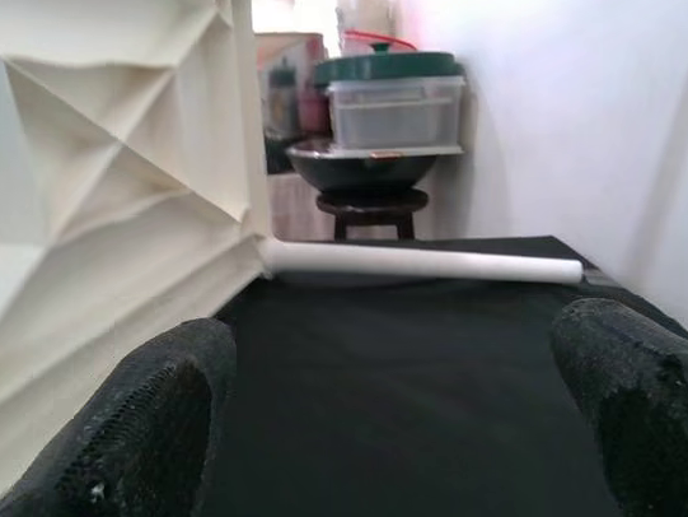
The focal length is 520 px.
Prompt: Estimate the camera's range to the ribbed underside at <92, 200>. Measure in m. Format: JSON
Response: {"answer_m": 0.353}

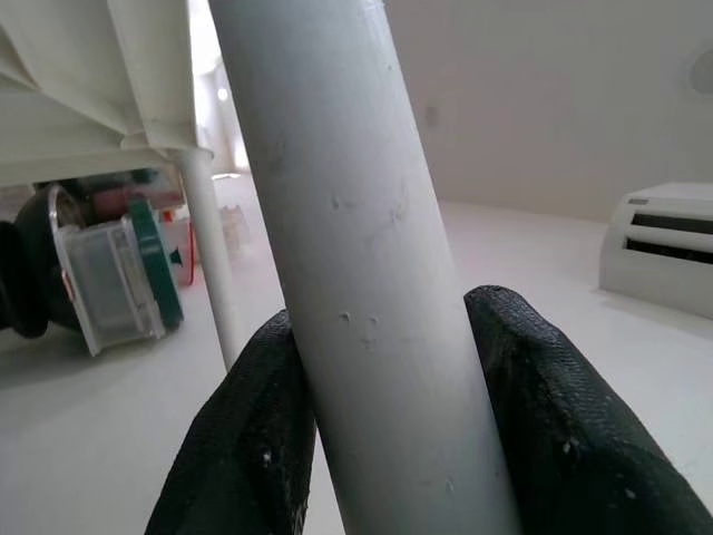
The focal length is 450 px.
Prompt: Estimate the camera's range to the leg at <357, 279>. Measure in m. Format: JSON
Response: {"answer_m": 0.066}

